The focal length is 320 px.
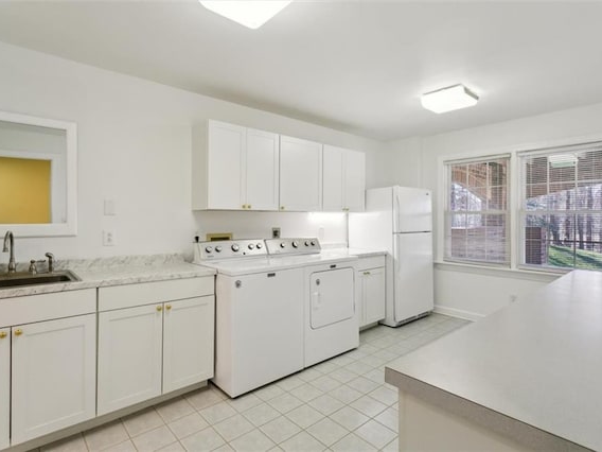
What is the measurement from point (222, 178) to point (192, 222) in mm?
516

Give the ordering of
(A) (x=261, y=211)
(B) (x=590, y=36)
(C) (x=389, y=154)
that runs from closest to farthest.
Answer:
(B) (x=590, y=36) < (A) (x=261, y=211) < (C) (x=389, y=154)

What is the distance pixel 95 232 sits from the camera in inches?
96.2

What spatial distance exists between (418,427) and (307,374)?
2.11 metres

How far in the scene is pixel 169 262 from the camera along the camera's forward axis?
277 cm

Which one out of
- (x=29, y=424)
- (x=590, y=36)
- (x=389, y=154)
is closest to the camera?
(x=29, y=424)

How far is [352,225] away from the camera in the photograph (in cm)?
433

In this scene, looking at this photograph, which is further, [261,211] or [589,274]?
[261,211]

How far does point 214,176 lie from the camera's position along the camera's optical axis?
2.72 m

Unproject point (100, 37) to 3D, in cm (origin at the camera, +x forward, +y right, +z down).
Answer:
(208, -132, -123)

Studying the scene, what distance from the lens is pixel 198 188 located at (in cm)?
282

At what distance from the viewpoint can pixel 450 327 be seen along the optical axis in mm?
3899

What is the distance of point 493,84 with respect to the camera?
9.23 ft

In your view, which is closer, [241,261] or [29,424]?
[29,424]

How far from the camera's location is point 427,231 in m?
4.25

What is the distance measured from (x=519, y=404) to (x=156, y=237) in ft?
8.81

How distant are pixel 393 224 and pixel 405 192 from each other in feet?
1.42

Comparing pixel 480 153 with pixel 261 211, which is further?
pixel 480 153

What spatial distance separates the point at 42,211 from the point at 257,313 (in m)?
1.70

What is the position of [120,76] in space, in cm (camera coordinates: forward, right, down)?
(256, -146, -120)

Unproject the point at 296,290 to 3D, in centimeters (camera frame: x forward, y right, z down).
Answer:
(269, -4, 54)

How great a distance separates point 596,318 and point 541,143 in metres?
3.14

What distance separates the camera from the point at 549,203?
3.67 m
